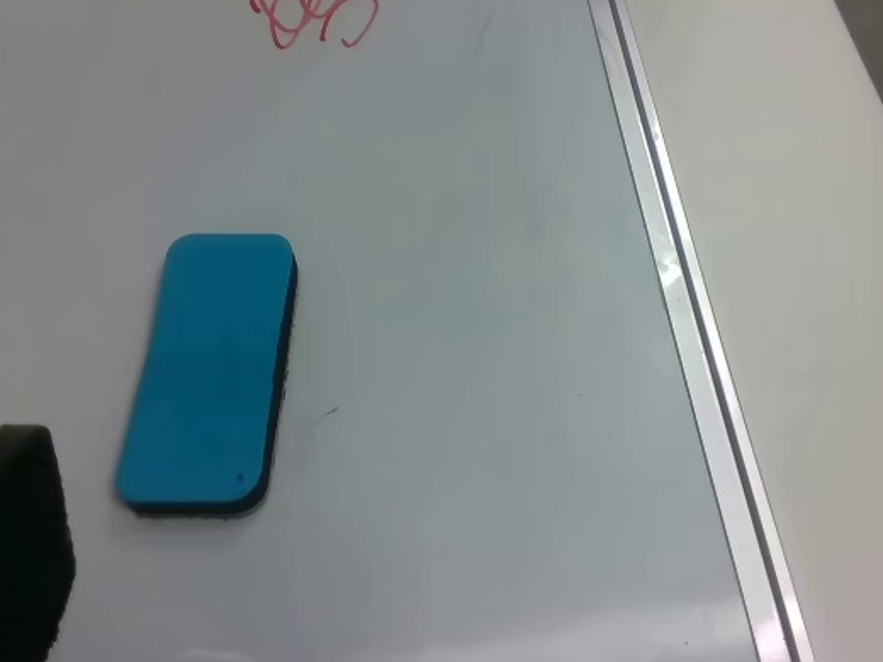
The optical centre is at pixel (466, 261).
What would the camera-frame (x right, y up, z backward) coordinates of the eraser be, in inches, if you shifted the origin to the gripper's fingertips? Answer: [-4.2, -0.5, -11.3]
